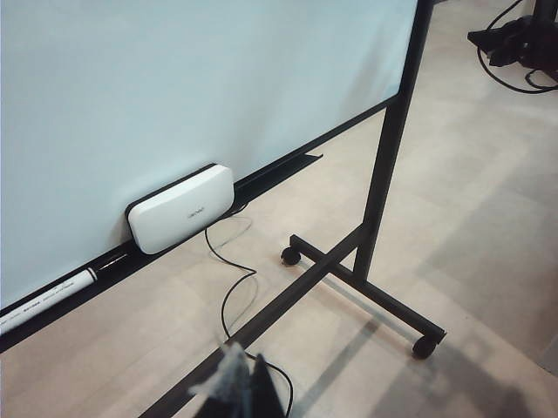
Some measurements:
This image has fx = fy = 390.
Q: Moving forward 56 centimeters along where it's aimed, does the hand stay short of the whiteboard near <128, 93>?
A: no
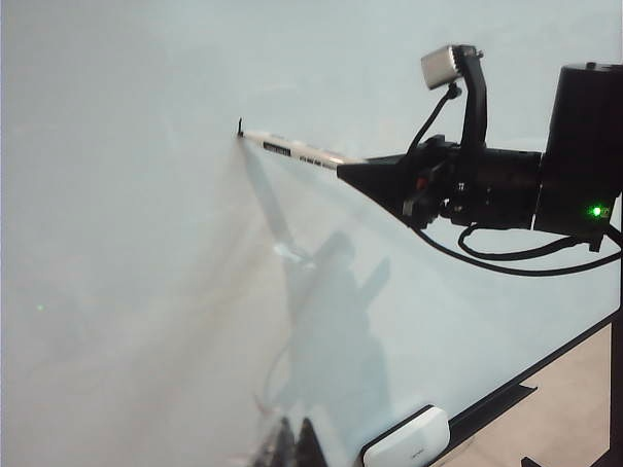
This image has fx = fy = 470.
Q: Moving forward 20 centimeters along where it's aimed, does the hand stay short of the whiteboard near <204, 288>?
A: yes
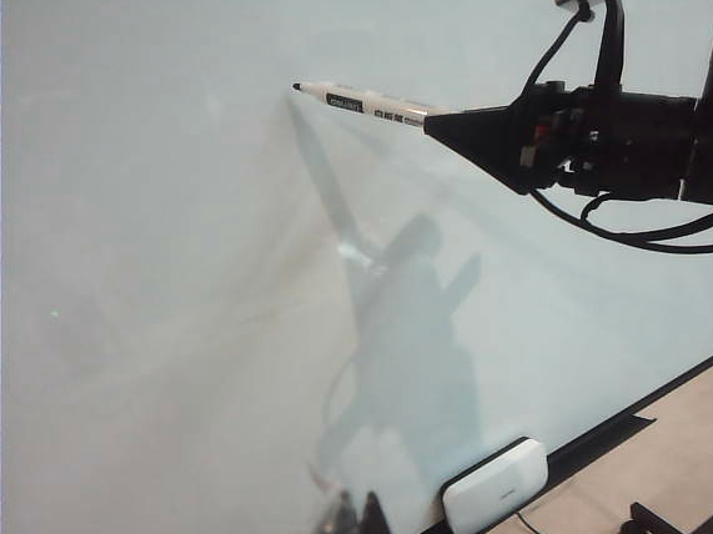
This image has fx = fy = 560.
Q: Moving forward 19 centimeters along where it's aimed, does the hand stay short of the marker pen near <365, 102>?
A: yes
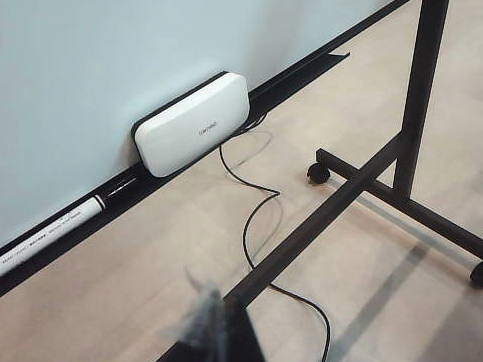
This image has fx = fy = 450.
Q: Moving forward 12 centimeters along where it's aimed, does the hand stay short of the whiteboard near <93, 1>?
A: yes
